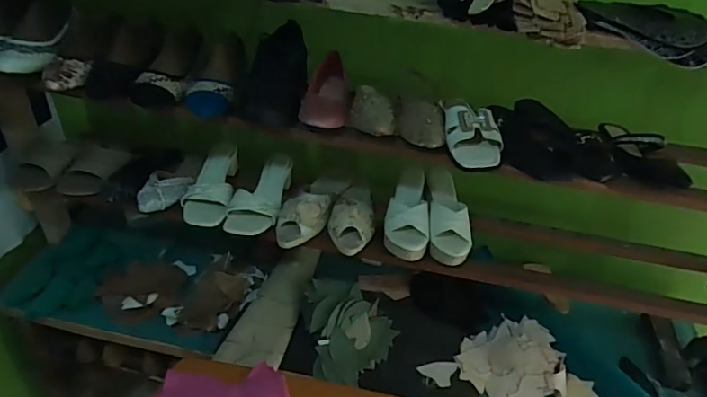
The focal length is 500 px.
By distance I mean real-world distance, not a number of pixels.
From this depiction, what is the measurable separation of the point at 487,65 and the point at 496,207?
431mm

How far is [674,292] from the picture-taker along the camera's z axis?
1.094 m

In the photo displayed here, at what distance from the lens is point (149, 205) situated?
0.957 meters

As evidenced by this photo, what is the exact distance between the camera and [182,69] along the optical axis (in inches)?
33.84

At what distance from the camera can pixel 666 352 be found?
1.091 metres

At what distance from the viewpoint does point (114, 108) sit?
1.086m

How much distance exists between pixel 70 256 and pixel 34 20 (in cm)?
53.6

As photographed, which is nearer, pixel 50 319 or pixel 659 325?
pixel 50 319

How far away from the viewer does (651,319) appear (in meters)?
1.159

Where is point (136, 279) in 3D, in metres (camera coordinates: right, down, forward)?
(-0.488, 0.183, 1.133)

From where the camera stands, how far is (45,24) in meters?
0.904

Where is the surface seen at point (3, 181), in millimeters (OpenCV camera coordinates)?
(-742, -35, 1067)

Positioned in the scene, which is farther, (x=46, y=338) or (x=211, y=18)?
(x=46, y=338)

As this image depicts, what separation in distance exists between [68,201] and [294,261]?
55.6 cm

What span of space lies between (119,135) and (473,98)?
77.3 cm

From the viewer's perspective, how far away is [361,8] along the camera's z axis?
2.357ft

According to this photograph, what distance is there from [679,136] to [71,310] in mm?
1300

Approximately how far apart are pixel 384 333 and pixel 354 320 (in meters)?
0.071

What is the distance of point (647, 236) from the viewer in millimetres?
1166

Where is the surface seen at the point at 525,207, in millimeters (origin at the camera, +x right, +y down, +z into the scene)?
(454, 23, 1328)
